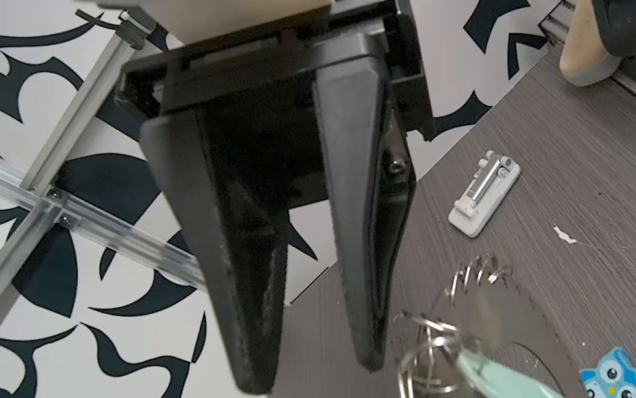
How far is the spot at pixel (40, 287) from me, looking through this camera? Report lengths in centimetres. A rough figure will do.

73

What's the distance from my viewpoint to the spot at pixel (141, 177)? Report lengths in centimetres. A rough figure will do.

80

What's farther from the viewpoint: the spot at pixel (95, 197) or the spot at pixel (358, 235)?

spot at pixel (95, 197)

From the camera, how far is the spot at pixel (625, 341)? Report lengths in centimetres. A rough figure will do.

33

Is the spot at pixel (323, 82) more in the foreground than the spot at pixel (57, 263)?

yes

